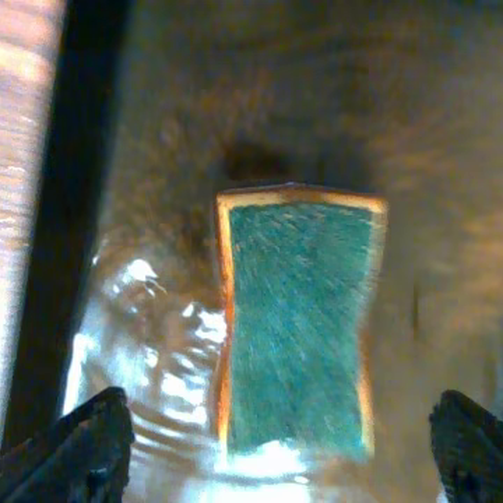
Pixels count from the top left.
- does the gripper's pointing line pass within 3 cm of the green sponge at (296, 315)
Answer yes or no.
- yes
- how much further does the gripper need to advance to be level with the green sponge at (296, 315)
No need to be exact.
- 5 cm
